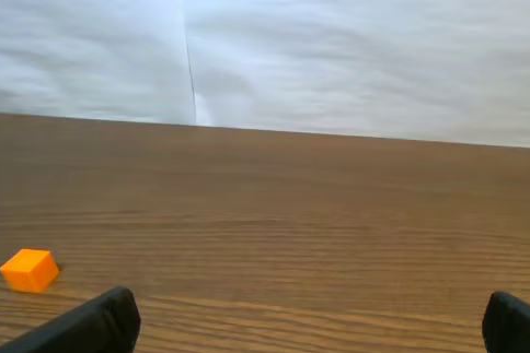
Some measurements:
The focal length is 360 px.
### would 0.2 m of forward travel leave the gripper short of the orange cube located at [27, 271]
Nope.

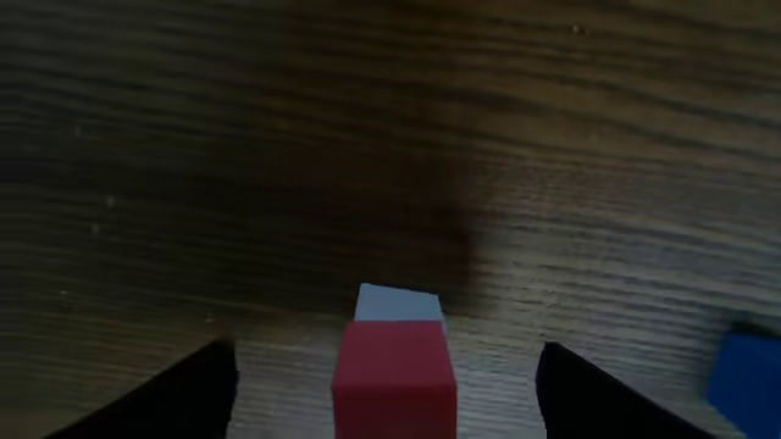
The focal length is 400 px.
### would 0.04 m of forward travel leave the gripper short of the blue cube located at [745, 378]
Nope.

